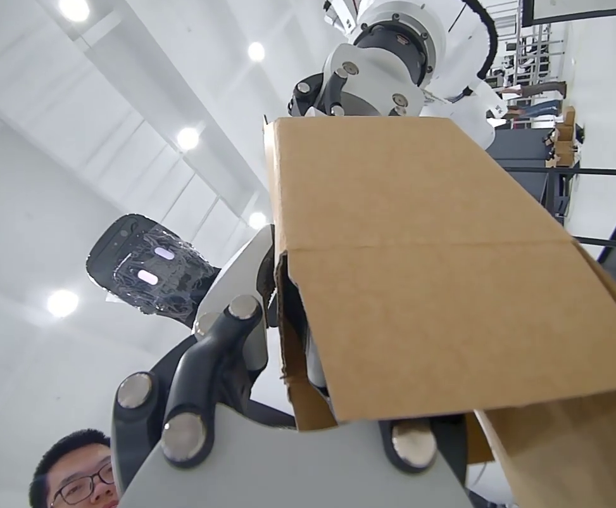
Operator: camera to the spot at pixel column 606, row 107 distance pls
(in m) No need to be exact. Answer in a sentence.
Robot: From the viewpoint of this photo, the spot at pixel column 606, row 107 is 2.7 m away.
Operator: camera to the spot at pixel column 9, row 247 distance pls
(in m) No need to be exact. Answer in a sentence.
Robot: From the viewpoint of this photo, the spot at pixel column 9, row 247 is 2.6 m away.
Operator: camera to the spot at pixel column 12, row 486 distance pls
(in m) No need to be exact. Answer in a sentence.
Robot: From the viewpoint of this photo, the spot at pixel column 12, row 486 is 2.8 m away.
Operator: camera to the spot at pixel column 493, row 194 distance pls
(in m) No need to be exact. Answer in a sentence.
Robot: From the viewpoint of this photo, the spot at pixel column 493, row 194 is 0.1 m away.
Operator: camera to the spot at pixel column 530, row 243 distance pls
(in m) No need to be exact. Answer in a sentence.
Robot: From the viewpoint of this photo, the spot at pixel column 530, row 243 is 0.1 m away.
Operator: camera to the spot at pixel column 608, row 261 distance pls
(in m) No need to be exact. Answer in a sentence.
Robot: From the viewpoint of this photo, the spot at pixel column 608, row 261 is 1.2 m away.
